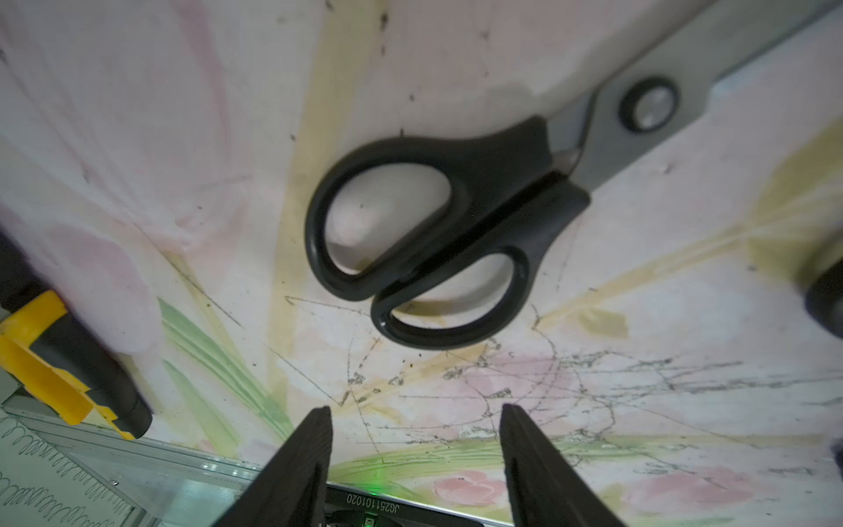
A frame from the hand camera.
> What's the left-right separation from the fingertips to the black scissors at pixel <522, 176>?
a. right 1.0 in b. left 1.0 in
a. right 1.0 in
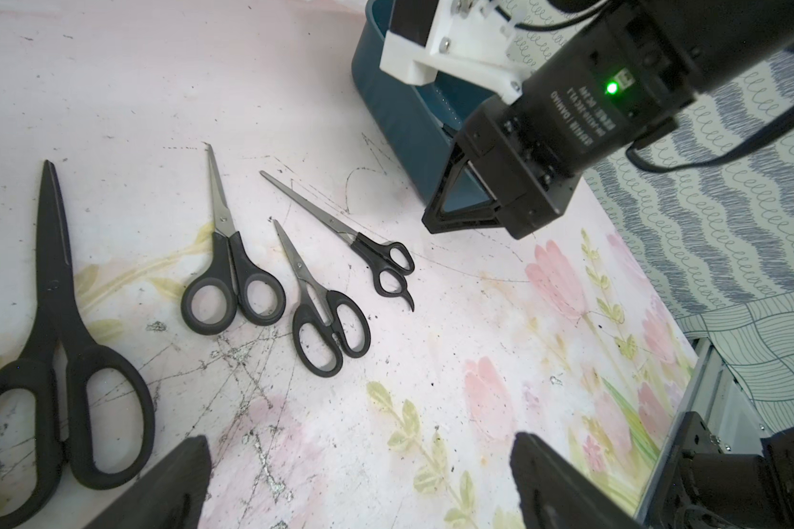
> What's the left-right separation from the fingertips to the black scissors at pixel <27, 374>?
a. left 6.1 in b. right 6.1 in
a. left 6.1 in
